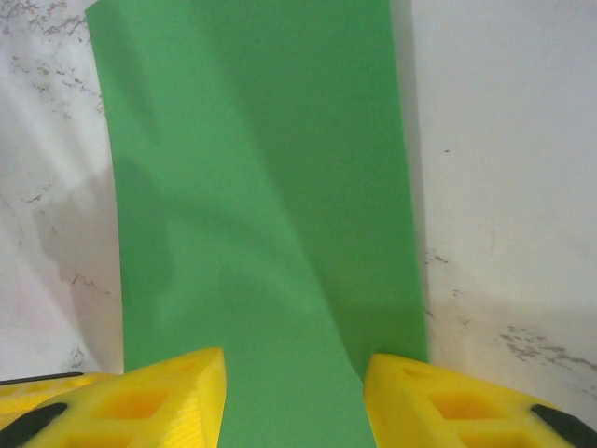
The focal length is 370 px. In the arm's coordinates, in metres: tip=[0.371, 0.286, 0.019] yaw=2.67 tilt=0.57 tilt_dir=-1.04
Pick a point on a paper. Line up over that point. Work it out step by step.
Paper: at (261, 187)
Going straight down, the gripper lands at: (311, 358)
Offset right in the picture ≈ -0.014 m
Offset up in the picture ≈ 0.046 m
Picture right, in the arm's axes = (cos(yaw), sin(yaw)) = (cos(2.67), sin(2.67)) = (-0.891, 0.454)
Picture up, in the arm's axes = (-sin(yaw), cos(yaw)) = (-0.454, -0.891)
Move = offset right * picture right + offset up * picture up = -0.014 * (-0.891, 0.454) + 0.046 * (-0.454, -0.891) = (-0.008, -0.047) m
Target = tip + move = (0.371, 0.286) + (-0.008, -0.047) = (0.363, 0.239) m
Length of the move = sqrt((-0.008)^2 + (-0.047)^2) = 0.048 m
Lined up to begin with (within 0.02 m)? 0.048 >= 0.02, so no
